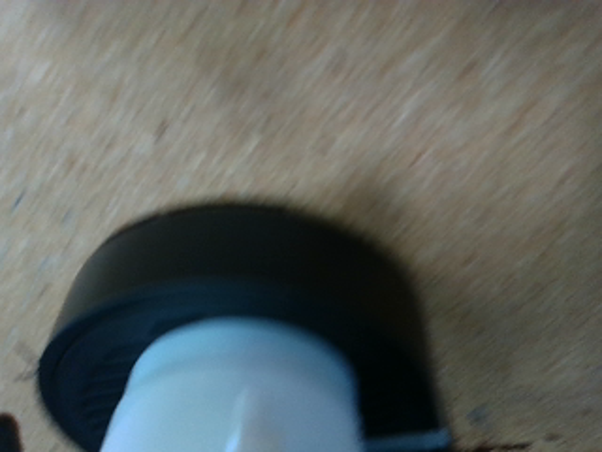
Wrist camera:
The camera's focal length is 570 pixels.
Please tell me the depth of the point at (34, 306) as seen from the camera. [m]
Around 0.191 m
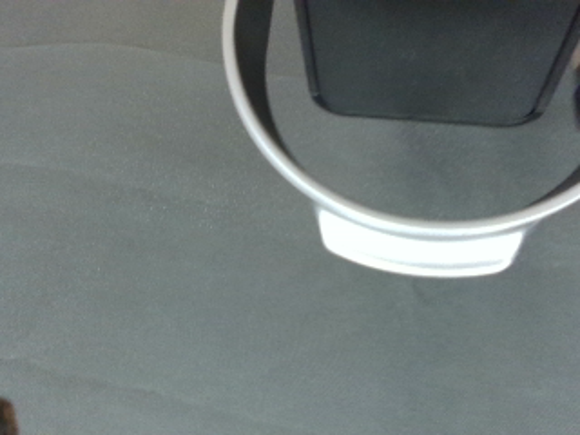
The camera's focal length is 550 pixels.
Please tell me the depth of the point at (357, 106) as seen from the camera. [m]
Around 0.302 m
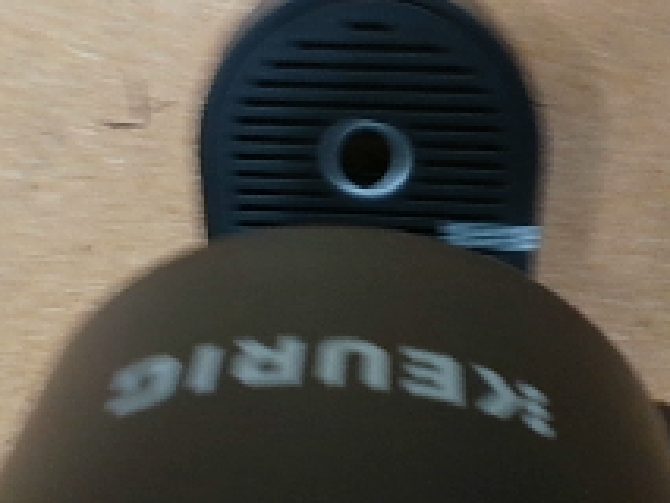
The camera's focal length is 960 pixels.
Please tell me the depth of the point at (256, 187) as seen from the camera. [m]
Around 0.338 m
